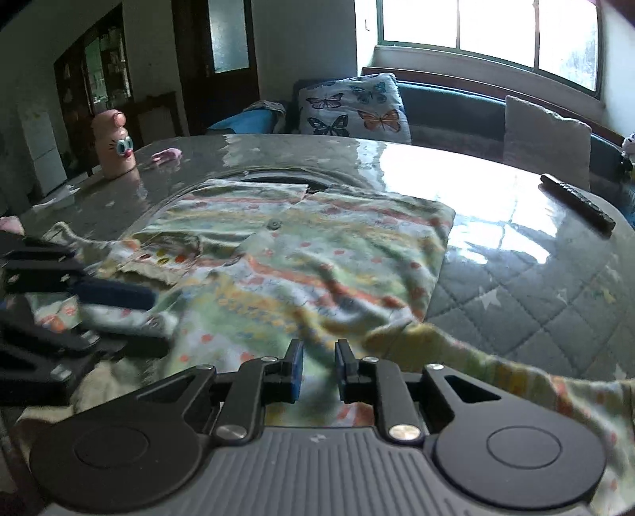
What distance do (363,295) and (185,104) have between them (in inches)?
112.63

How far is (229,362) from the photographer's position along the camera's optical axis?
0.17m

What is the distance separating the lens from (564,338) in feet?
0.55

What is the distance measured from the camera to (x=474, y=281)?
224 millimetres

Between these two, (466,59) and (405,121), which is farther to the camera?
(466,59)

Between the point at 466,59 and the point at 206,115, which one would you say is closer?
the point at 466,59

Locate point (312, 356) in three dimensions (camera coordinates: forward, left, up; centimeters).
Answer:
(17.1, 0.4, -4.9)

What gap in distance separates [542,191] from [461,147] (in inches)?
53.84

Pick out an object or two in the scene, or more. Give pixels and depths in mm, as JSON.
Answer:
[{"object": "pink figure-shaped bottle", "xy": [115, 145], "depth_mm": 469}, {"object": "shirt", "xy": [318, 254], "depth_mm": 256}]

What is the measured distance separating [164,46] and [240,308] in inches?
119.75

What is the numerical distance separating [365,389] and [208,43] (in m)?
3.07

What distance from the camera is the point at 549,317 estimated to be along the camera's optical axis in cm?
18.6

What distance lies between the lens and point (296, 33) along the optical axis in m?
1.54

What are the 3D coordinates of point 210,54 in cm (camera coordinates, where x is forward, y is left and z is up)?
(205.7, 100.9, 206.0)

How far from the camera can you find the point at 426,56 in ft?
5.79

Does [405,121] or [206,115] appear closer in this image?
[405,121]

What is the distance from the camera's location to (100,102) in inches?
108.75

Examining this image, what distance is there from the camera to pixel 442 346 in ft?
0.51
